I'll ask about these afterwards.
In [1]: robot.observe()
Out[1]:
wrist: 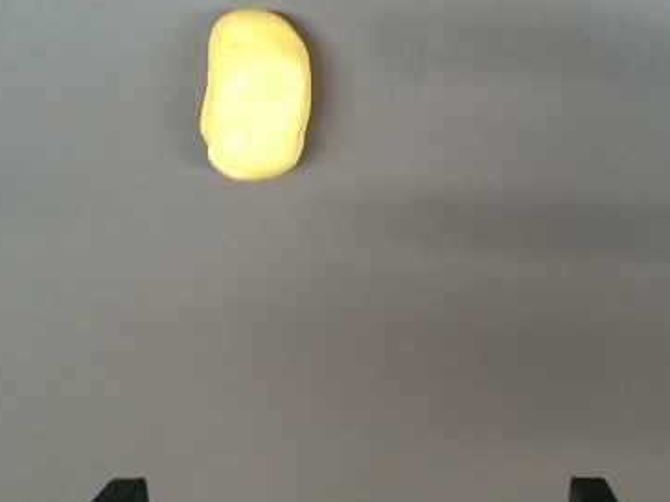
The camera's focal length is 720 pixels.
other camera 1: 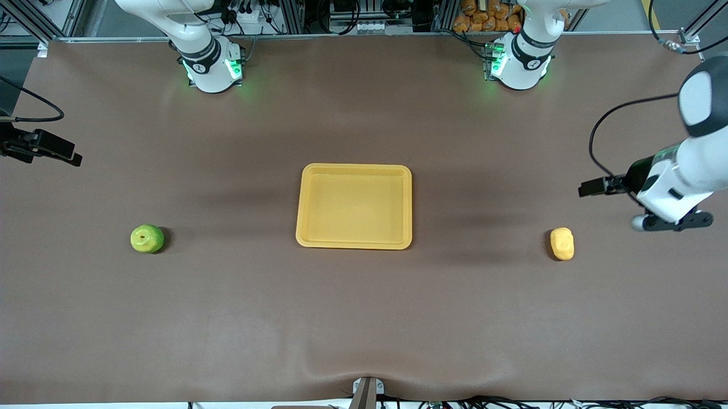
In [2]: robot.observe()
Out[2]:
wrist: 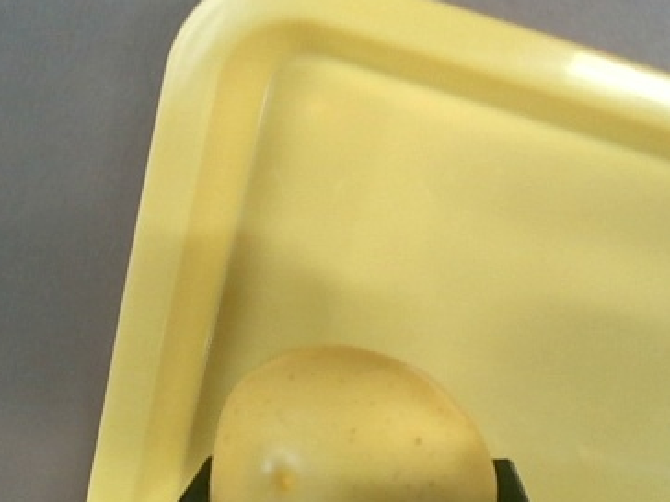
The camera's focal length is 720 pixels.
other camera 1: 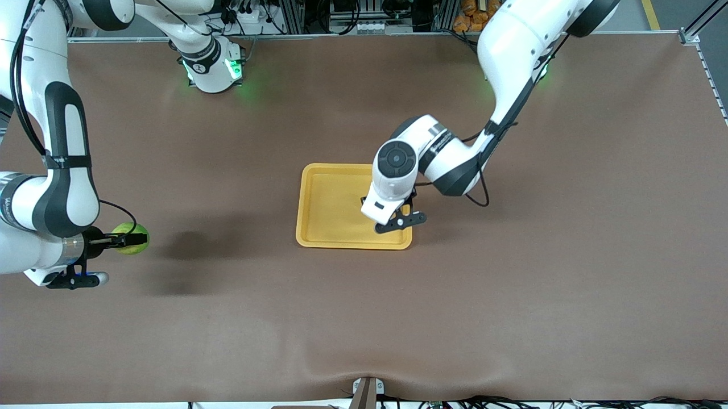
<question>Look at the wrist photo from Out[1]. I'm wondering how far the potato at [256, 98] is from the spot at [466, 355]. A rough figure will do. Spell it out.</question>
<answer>Twenty-two centimetres.</answer>
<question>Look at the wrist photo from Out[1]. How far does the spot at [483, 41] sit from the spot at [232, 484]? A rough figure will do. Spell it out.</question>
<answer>Thirty-four centimetres.</answer>
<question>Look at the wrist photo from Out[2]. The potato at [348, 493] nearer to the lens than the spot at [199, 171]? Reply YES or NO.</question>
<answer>YES.</answer>
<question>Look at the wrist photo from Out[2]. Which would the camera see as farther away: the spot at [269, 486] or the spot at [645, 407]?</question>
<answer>The spot at [645, 407].</answer>
